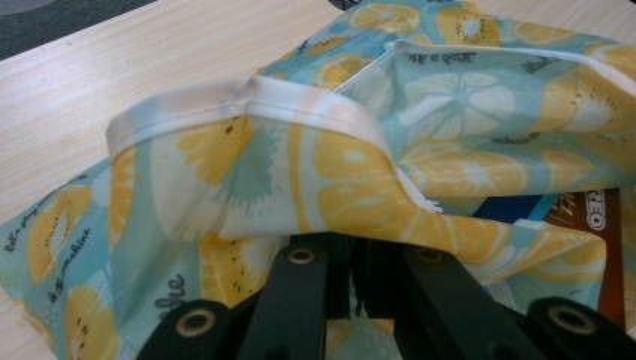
The surface at [468, 56] or the surface at [512, 218], which one's closer?
Answer:
the surface at [468, 56]
The surface at [585, 222] or the surface at [141, 183], which one's closer?
Answer:
the surface at [141, 183]
The surface at [168, 45] or the fruit-patterned cloth at pixel [338, 171], which one's closer?
Answer:
the fruit-patterned cloth at pixel [338, 171]
The surface at [390, 239] or the surface at [18, 270], which one's closer?
Answer:
the surface at [390, 239]
